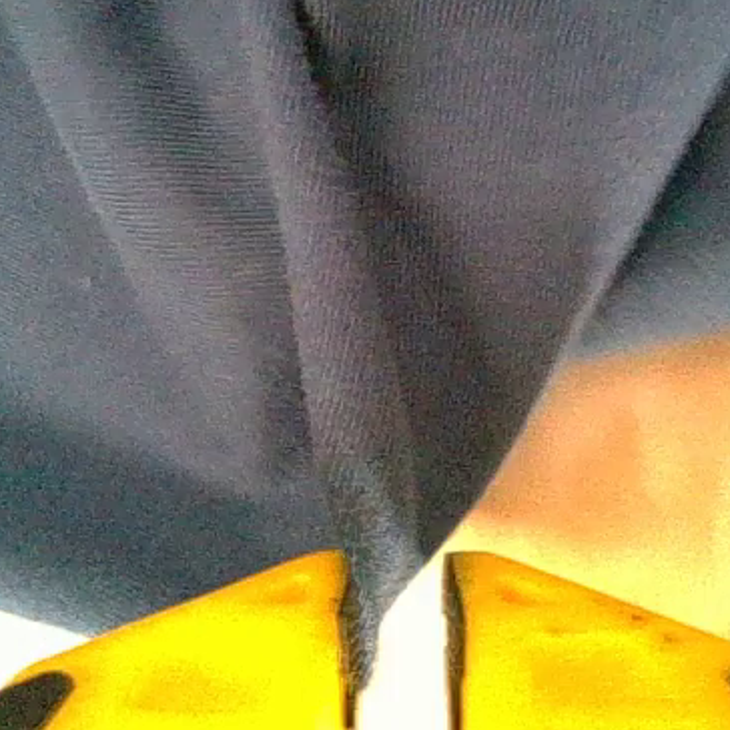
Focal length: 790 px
**Question:** How much farther forward along the tool axis is the wrinkled dark navy cloth t-shirt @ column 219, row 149 than the fingertips?
**Answer:** 48 mm

**Question:** Move the jaws to point at the wrinkled dark navy cloth t-shirt: how far each way?
**Answer:** Left by 27 mm, then up by 40 mm

